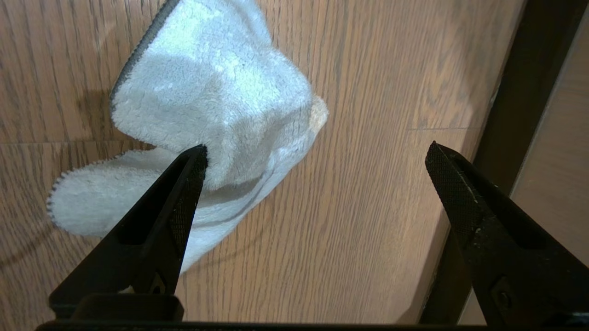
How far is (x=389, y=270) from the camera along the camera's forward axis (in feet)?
1.385

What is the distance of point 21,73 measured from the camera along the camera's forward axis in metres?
0.189

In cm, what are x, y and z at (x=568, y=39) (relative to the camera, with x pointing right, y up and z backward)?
(26.5, 11.8, -28.1)

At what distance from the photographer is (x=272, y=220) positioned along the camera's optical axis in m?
0.315

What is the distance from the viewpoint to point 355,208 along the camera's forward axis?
1.179 ft

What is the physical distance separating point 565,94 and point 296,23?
271 millimetres

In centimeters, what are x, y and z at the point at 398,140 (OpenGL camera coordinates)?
(12.4, 2.7, -35.0)

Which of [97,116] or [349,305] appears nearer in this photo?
[97,116]

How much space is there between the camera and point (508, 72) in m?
0.334

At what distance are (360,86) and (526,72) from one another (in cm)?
18.6

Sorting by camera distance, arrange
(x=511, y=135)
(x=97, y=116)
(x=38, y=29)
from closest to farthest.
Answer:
(x=38, y=29) < (x=97, y=116) < (x=511, y=135)

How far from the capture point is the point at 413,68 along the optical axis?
324 millimetres

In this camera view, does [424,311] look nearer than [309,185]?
No

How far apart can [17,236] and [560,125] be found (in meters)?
0.489

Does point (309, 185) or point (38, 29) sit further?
point (309, 185)

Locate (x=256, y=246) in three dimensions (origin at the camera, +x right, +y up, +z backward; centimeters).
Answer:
(-4.0, -9.0, -31.8)

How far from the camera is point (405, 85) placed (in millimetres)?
327

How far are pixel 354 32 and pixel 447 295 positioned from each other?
39.4 centimetres

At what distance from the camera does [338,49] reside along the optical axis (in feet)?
0.923

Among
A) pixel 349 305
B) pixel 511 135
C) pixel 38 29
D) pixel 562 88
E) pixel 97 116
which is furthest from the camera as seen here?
pixel 349 305

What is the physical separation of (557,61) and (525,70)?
30mm

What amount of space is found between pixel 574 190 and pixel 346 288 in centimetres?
27.7

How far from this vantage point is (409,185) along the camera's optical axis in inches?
15.00
